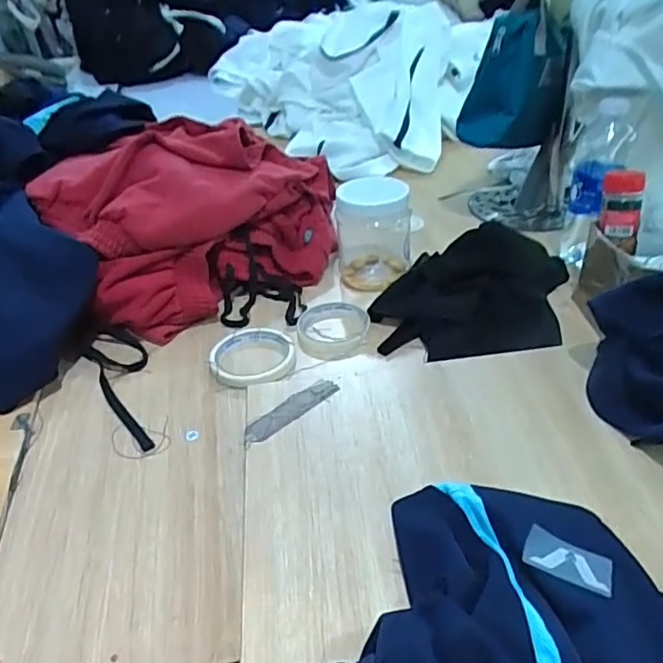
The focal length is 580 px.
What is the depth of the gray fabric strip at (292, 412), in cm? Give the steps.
Edge pixels: (244, 441), (332, 381)
Physical size: about 9.7 cm
Size in the image = sqrt((332 - 244)^2 + (441 - 381)^2) = 107 px
Depth = focal length * physical size / size in the image = 580 * 9.7 / 107 = 52.6 cm
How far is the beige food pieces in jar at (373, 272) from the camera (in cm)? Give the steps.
Edge pixels: (339, 269), (407, 269)
Physical size: about 9.1 cm
Size in the image = 407 - 339 = 68 px
Depth = focal length * physical size / size in the image = 580 * 9.1 / 68 = 77.6 cm
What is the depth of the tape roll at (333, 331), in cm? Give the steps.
Edge pixels: (296, 327), (369, 327)
Physical size: about 8.6 cm
Size in the image = 369 - 296 = 73 px
Depth = focal length * physical size / size in the image = 580 * 8.6 / 73 = 68.3 cm
